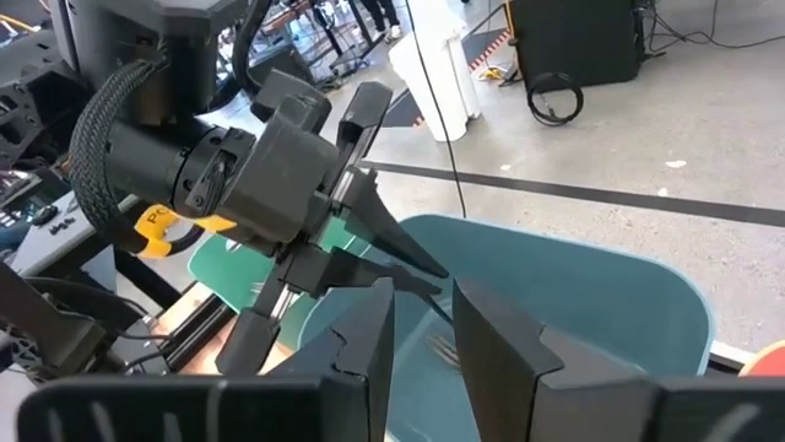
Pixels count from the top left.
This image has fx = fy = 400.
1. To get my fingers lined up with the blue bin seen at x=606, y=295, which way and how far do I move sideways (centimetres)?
right by 15.5 centimetres
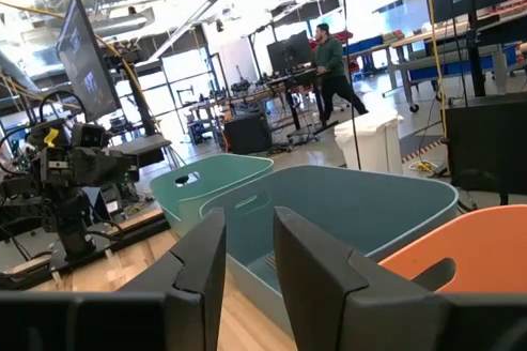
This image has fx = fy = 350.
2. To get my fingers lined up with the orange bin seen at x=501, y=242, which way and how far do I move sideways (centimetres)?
right by 20.3 centimetres
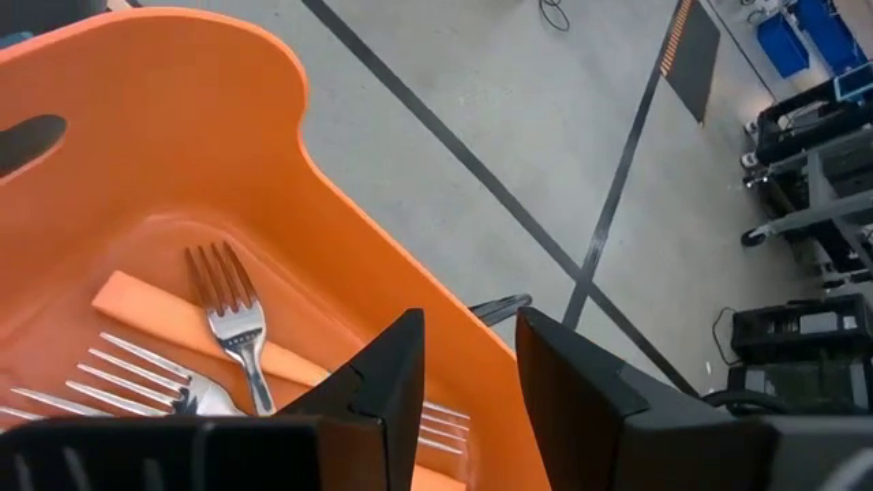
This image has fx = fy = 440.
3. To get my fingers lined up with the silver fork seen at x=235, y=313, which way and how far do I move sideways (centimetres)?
left by 10.8 centimetres
